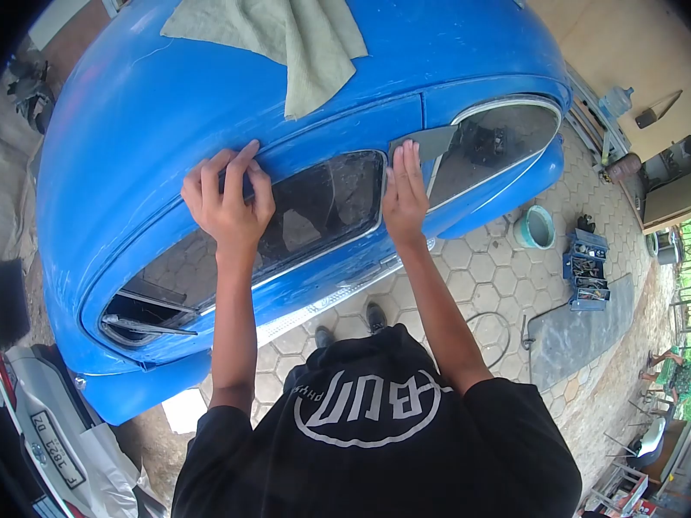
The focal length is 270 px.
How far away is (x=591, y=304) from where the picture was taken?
1417 mm

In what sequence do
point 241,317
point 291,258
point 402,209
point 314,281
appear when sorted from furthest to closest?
point 314,281
point 291,258
point 402,209
point 241,317

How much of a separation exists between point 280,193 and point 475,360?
388 millimetres

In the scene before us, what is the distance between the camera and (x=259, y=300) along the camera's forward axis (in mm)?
631

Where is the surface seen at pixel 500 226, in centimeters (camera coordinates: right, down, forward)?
(106.6, -23.5, 159.6)

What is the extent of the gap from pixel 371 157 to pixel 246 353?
1.129 feet

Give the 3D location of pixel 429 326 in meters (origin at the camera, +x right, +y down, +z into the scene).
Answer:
(0.135, 0.109, 0.403)

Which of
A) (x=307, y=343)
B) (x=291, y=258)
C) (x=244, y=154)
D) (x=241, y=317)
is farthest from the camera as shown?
(x=307, y=343)

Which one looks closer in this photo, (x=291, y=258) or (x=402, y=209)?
(x=402, y=209)

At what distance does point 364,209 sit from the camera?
0.55 metres

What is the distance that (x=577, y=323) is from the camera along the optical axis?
1.47 meters

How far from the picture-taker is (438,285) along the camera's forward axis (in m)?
0.41

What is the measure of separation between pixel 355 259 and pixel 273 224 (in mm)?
284

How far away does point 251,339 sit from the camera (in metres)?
0.36

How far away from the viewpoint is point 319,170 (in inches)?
14.11

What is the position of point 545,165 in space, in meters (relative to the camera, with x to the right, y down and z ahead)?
(0.911, -0.447, 0.913)

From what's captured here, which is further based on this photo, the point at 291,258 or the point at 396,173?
the point at 291,258

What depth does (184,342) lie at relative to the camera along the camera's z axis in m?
0.65

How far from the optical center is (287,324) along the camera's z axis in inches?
49.74

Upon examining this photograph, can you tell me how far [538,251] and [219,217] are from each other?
2024mm

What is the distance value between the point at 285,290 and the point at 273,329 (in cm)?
66.8

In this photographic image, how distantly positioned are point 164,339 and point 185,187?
585mm

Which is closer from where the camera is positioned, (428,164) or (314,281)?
(428,164)
